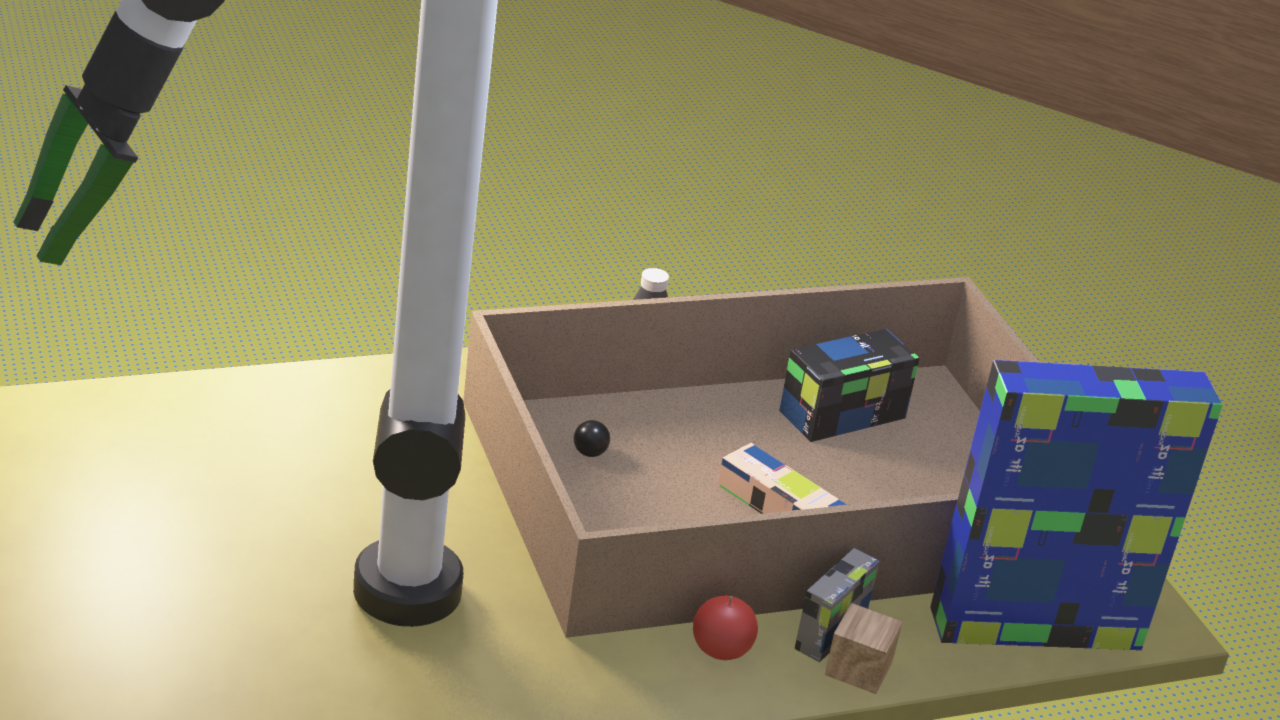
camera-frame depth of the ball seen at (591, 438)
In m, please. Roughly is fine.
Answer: It's roughly 2.3 m from the lens.
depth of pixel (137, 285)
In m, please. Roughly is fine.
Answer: It's roughly 4.2 m from the lens.
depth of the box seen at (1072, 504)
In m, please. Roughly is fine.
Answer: It's roughly 2.0 m from the lens.
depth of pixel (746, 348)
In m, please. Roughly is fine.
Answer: It's roughly 2.4 m from the lens.
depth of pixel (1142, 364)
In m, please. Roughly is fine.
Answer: It's roughly 4.4 m from the lens.
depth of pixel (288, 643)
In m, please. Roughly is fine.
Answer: It's roughly 2.0 m from the lens.
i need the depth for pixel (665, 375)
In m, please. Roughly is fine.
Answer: Its depth is about 2.4 m.
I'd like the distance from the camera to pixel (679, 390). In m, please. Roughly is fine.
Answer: I'd estimate 2.4 m.
